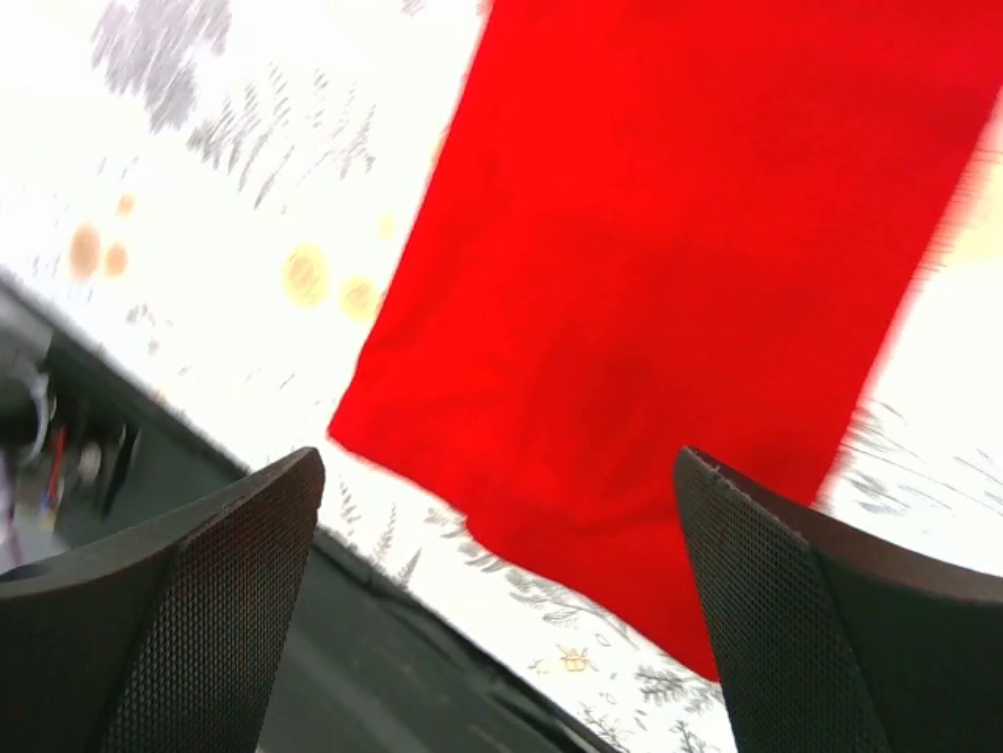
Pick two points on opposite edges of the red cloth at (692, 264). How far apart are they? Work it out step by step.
Physical size: about 19.7 cm
Opposite edges: (444, 152), (877, 349)
Size in pixels = sqrt((877 - 444)^2 + (349 - 152)^2) = 476 px
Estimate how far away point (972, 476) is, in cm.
19.5
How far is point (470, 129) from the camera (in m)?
0.28
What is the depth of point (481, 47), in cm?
27.8
